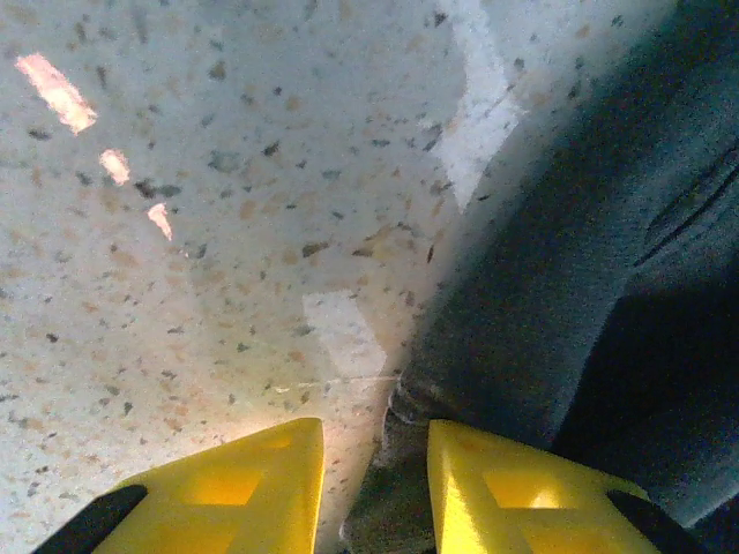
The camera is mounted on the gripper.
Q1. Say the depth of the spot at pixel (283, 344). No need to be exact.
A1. 9cm

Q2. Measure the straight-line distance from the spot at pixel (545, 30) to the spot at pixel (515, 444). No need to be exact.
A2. 7cm

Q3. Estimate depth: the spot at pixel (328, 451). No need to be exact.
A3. 11cm

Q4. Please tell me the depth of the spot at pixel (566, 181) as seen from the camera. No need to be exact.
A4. 8cm

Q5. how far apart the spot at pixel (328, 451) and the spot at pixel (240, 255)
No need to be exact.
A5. 5cm

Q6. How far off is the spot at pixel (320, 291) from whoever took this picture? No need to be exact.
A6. 8cm

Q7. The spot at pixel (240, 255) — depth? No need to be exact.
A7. 8cm

